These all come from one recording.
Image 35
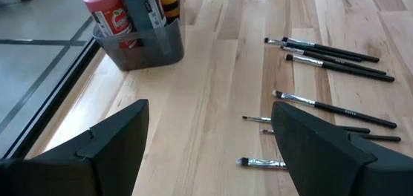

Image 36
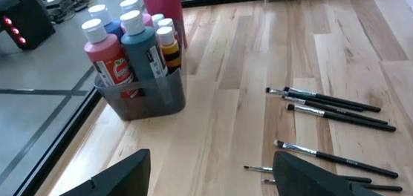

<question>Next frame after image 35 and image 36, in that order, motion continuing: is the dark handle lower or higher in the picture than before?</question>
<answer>lower</answer>
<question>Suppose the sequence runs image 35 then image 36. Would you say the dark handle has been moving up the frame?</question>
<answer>no</answer>
